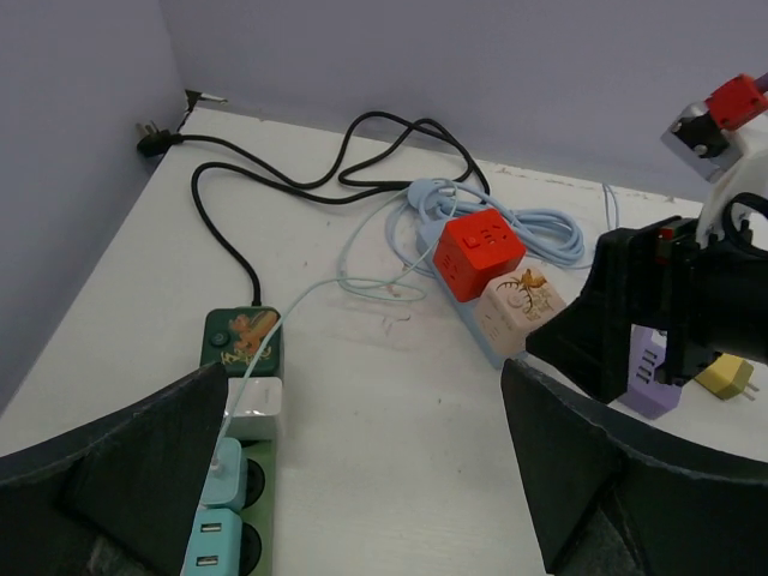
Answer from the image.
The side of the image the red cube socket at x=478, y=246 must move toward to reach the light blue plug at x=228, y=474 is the left.
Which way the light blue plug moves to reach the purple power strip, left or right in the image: right.
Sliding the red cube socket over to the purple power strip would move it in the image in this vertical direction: down.
